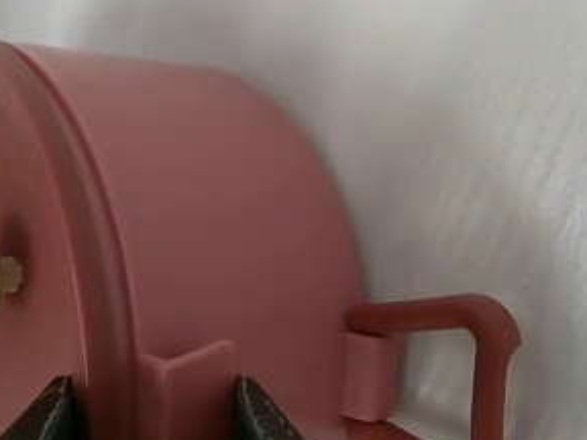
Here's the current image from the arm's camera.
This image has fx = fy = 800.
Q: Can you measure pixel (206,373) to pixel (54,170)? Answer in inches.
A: Approximately 1.7 inches.
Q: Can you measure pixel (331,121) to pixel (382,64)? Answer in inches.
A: Approximately 0.7 inches.
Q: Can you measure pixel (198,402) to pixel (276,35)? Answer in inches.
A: Approximately 4.1 inches.
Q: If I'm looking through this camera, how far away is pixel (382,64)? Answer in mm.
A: Close to 176 millimeters.
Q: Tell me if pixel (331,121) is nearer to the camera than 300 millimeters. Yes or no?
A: Yes
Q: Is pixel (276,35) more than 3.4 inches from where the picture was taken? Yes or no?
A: Yes
